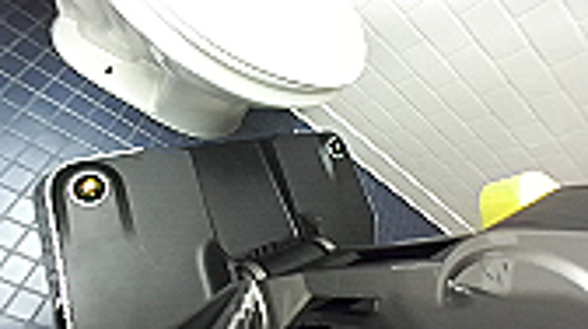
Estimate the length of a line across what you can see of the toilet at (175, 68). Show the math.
Real span ≈ 61.4 cm
Edge pixels: (75, 68), (362, 68)
Apparent span = 362 - 75 = 287 px
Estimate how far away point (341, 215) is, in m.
0.79
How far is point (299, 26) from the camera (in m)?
0.58
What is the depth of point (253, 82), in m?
0.51
